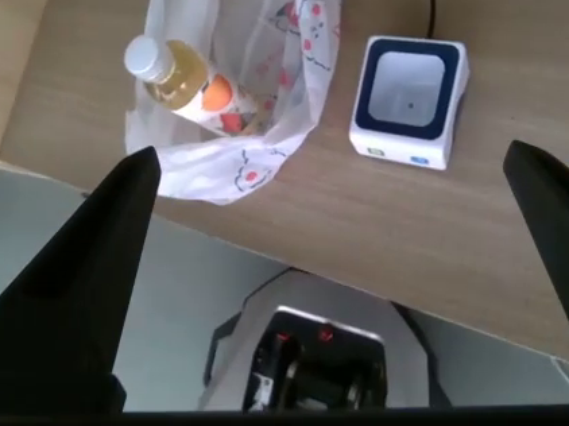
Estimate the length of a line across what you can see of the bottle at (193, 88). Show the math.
Actual size: about 5.7 cm
Opposite edges: (175, 112), (211, 66)
Size in the image = sqrt((211 - 175)^2 + (112 - 66)^2) = 58 px
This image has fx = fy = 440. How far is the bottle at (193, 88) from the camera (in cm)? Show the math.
Distance from the camera = focal length * actual size / size in the image = 440 * 5.7 / 58 = 43.2 cm
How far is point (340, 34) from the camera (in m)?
0.521
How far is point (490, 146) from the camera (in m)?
0.437
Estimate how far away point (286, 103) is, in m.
0.510
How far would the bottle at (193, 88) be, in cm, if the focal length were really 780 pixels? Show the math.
Distance from the camera = focal length * actual size / size in the image = 780 * 5.7 / 58 = 76.7 cm
